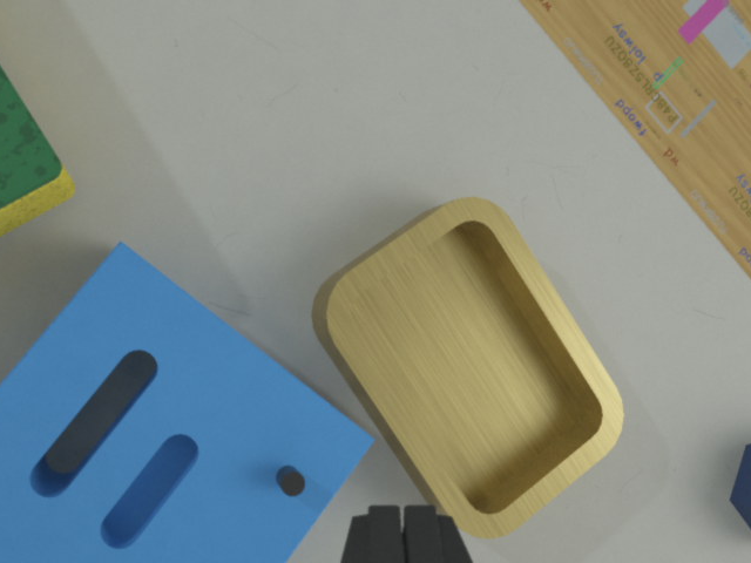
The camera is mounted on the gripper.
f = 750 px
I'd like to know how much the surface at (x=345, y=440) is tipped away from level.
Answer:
~0°.
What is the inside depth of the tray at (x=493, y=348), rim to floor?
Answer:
~0.5 inches.
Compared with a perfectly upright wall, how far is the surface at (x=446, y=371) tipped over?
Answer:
~90°.
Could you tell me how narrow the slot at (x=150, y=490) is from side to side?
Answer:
~0.4 inches.
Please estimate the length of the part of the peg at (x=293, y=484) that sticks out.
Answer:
~0.3 inches.
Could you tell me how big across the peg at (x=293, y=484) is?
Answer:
~0.2 inches.
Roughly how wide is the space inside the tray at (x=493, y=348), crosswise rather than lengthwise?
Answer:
~1.8 inches.
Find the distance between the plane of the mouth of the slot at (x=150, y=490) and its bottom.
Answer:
~0.3 inches.
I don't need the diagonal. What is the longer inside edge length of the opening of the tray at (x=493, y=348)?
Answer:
~2.8 inches.
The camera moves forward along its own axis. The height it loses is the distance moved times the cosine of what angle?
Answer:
~17°.
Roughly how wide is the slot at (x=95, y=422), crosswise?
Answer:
~0.3 inches.
